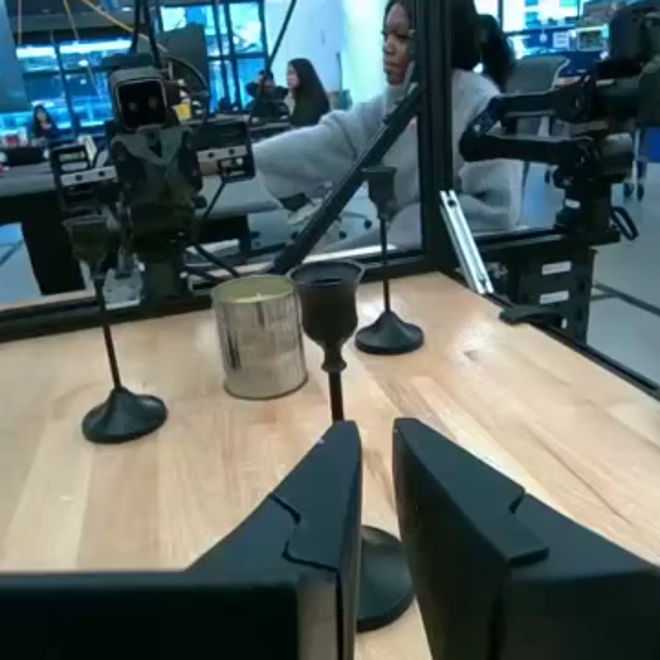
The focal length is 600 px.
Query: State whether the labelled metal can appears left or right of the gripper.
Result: Left.
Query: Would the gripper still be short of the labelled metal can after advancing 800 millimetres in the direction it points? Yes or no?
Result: No.
